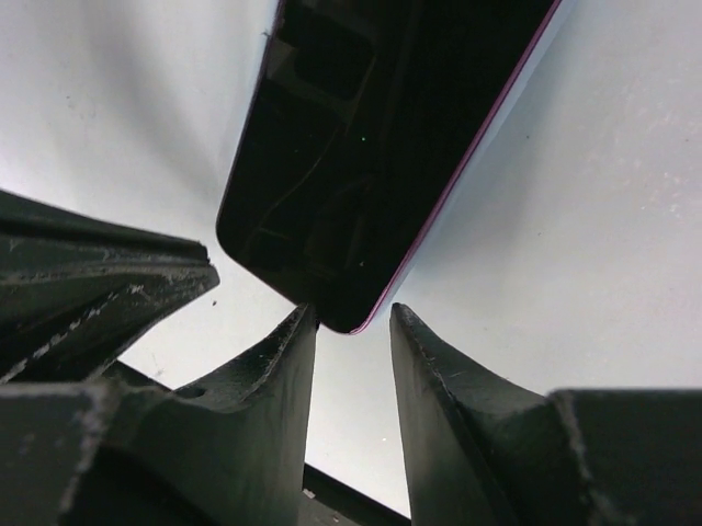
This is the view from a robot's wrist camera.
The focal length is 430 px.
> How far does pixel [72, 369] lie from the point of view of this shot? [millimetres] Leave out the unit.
145
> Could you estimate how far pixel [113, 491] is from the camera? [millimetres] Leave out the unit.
33
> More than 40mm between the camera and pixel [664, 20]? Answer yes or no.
yes
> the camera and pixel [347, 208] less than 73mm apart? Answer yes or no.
no
